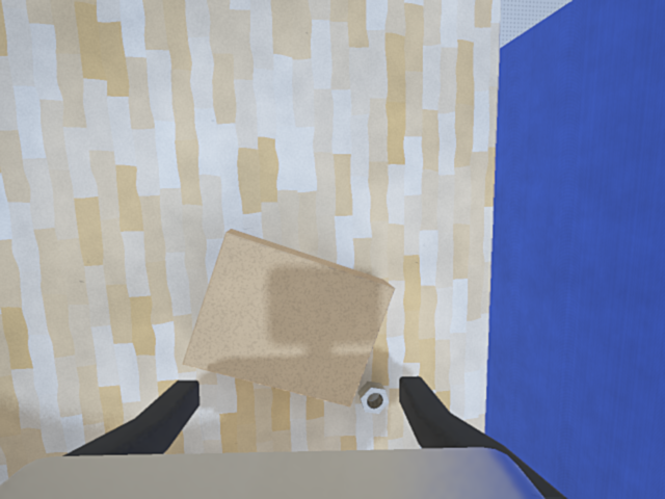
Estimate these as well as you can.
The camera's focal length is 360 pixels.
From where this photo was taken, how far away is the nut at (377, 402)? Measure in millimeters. 230 millimeters.
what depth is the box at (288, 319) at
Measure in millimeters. 192 millimeters.
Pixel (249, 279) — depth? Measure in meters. 0.186 meters.
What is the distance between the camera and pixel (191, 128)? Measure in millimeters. 194 millimeters.
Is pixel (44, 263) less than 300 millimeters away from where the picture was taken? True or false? True.
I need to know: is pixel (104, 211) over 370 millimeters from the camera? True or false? False.
